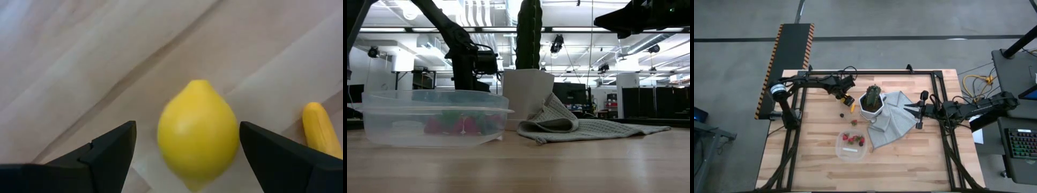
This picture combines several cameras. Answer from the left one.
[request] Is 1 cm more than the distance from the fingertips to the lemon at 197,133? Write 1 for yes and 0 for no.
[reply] 0
